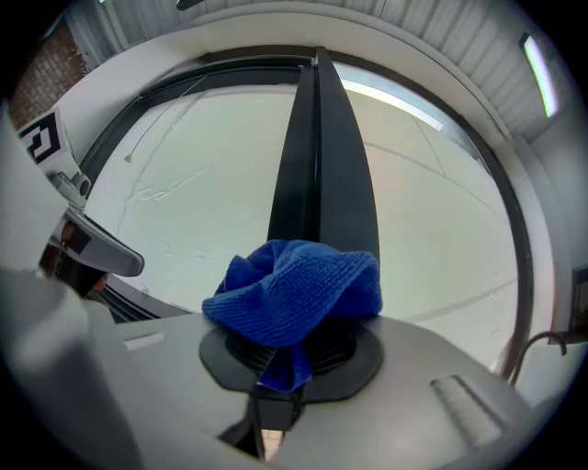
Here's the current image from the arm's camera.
Query: Is point <401, 239> farther from the camera than point <265, 129>?
Result: No
Query: Estimate how far from the lens point <200, 173> is. In millimetres, please. A rough figure will do. Tell me briefly.
Result: Estimated at 243 millimeters.
Query: Range to point <201, 184> in millimetres? A rough figure will do. Tell me briefly.
Result: The camera is 236 millimeters from point <201, 184>.
